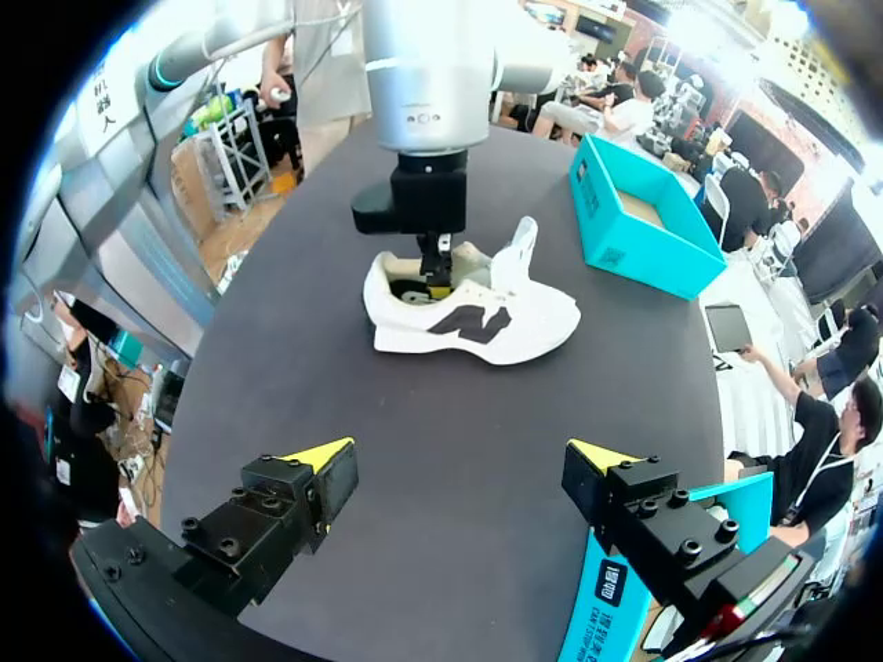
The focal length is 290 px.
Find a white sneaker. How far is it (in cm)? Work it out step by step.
Position in the image: (504, 317)
Endpoints: (457, 249), (484, 359)
Size in pixels = sqrt((484 - 457)^2 + (359 - 249)^2) = 113 px
Real size ≈ 14.0 cm
Distance = focal length * real size / size in pixels = 290 * 14.0 / 113 = 35.9 cm
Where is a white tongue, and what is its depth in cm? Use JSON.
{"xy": [511, 265], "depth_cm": 31.0}
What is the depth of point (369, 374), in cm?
36.6
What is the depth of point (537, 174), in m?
0.637
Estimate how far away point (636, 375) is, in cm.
41.3
